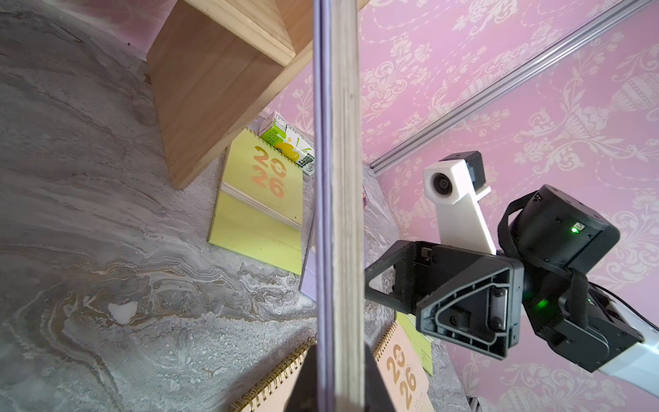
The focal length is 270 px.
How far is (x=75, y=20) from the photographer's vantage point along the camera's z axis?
13.04 inches

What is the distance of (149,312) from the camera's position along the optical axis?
25.4 cm

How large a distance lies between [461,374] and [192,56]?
95.8 centimetres

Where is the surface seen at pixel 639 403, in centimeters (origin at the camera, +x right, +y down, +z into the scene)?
(69.7, 41.5, 57.2)

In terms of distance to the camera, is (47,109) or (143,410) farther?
(47,109)

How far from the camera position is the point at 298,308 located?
392mm

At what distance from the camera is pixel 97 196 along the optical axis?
263mm

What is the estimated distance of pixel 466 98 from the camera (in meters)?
0.80

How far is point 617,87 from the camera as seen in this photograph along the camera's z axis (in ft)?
2.08

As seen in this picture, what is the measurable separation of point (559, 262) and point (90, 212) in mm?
429

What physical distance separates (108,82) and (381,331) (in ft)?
1.83

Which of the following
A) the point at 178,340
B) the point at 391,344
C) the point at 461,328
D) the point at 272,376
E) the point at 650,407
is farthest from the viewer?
the point at 650,407

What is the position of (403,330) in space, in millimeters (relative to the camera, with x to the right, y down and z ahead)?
(159, 248, 563)

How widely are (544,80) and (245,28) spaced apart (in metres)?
0.88

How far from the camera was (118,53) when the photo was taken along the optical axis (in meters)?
0.35

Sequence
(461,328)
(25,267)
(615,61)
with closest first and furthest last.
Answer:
(461,328) < (25,267) < (615,61)

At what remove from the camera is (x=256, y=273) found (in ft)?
1.19

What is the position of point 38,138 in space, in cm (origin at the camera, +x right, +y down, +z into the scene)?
(-25.9, -5.7, 24.8)

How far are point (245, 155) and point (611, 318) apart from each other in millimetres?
471

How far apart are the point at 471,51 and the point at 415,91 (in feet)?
0.48

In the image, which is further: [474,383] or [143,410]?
[474,383]

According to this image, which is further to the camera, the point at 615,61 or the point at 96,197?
the point at 615,61

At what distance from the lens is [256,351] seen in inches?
12.41
